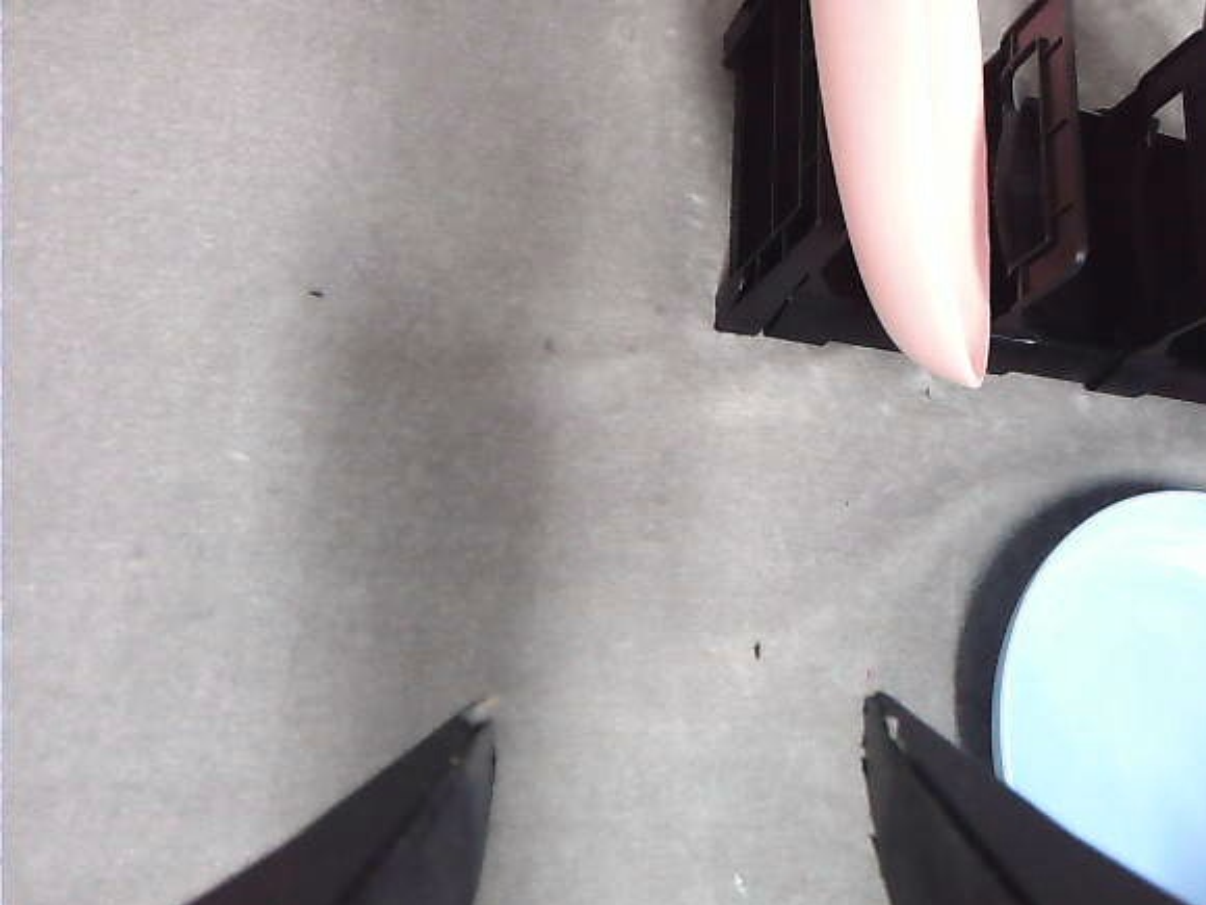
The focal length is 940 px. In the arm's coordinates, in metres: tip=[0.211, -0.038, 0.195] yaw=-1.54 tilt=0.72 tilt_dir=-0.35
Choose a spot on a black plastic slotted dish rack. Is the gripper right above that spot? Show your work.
Black plastic slotted dish rack: pixel (1115, 238)
Going straight down, the gripper lands at: (503, 766)
Error right in the image ~ 0.224 m
Error up in the image ~ 0.200 m
Image right, in the arm's axes = (cos(yaw), sin(yaw)) = (cos(-1.54), sin(-1.54)) = (0.031, -1.000)
Image up, in the arm's axes = (-sin(yaw), cos(yaw)) = (1.000, 0.031)
Move = error right * image right + error up * image up = 0.224 * (0.031, -1.000) + 0.200 * (1.000, 0.031) = (0.207, -0.218) m
Target = tip + move = (0.211, -0.038) + (0.207, -0.218) = (0.418, -0.256) m
Distance to move = sqrt(0.207**2 + (-0.218)**2) = 0.301 m
Lined up (within 0.02 m)? 0.301 >= 0.02, so no
